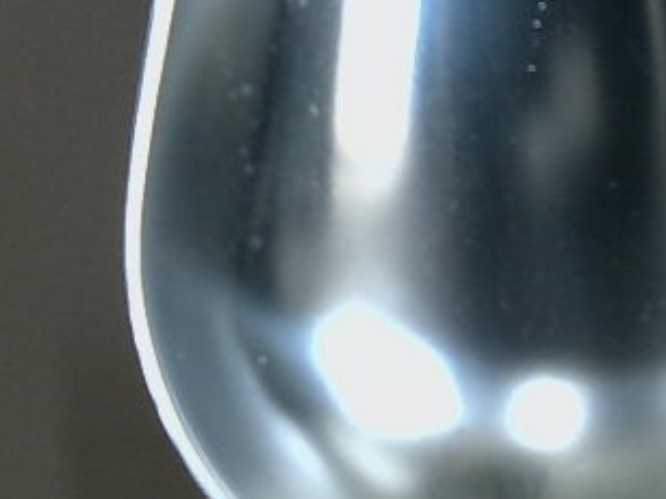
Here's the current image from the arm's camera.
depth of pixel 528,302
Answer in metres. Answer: Maybe 0.148m.
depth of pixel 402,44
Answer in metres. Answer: Maybe 0.150m.
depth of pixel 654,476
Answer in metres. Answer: Maybe 0.141m.
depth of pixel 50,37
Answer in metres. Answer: Maybe 0.166m.
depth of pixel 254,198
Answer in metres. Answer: Maybe 0.150m.
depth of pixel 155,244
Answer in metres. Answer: Maybe 0.147m.
